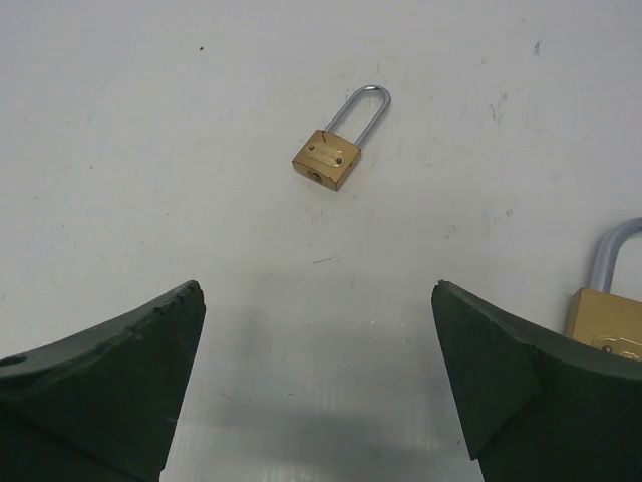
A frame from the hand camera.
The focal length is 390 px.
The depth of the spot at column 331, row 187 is 21.4 centimeters.
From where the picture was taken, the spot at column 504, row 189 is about 20.2 centimeters away.
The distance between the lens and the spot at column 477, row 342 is 10.8 centimeters.
